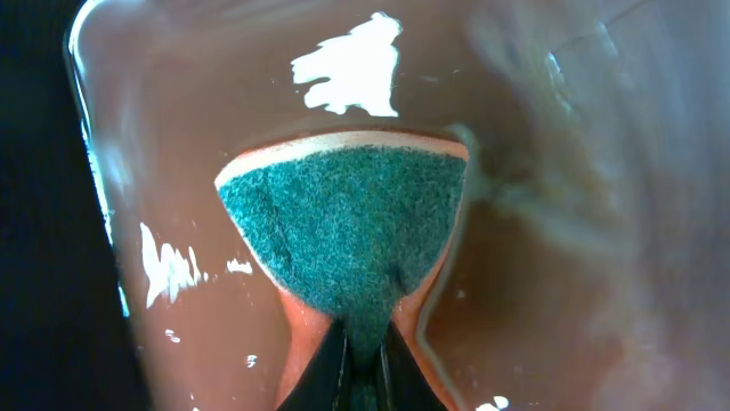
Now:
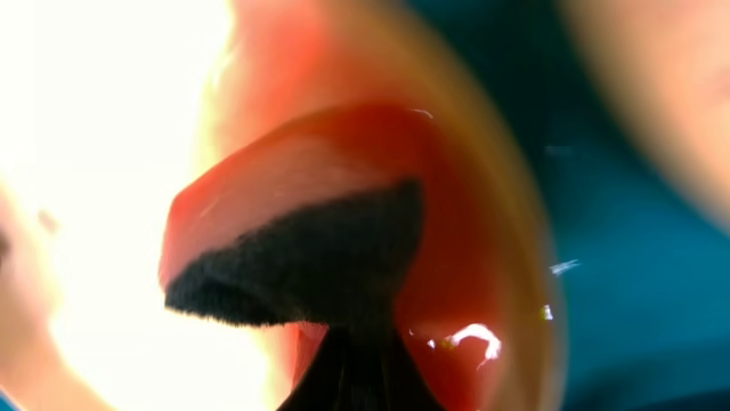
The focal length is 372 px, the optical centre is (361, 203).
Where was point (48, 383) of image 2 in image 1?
out of view
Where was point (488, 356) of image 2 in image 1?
out of view
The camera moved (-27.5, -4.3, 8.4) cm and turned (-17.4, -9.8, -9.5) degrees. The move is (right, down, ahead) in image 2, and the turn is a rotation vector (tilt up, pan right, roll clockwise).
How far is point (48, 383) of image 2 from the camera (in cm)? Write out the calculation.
Same point in image 1: out of view, so can't triangulate
Estimated depth ≈ 13.7 cm
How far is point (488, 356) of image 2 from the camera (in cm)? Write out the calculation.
Same point in image 1: out of view, so can't triangulate
Estimated depth ≈ 10.0 cm
